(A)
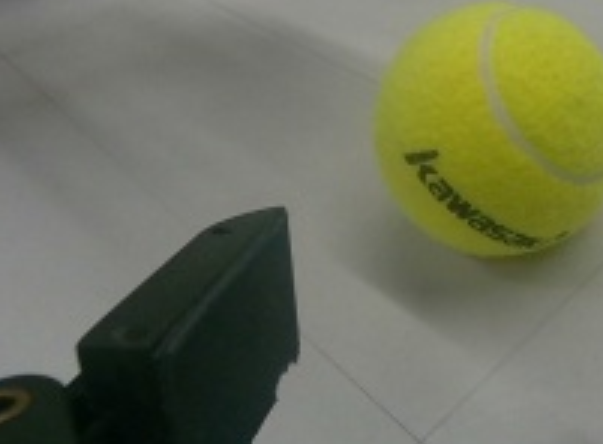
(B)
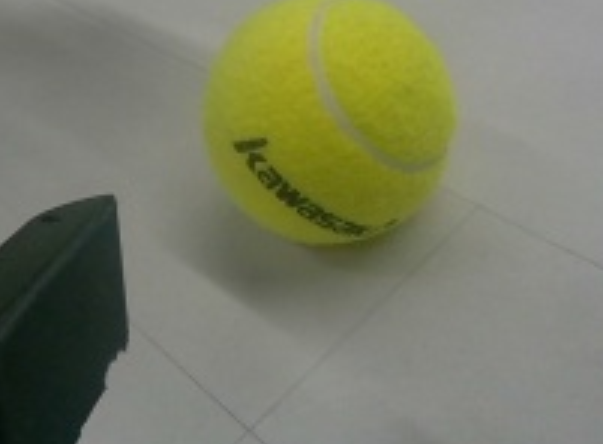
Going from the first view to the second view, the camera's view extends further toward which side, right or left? Right
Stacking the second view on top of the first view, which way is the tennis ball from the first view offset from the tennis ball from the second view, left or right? Right
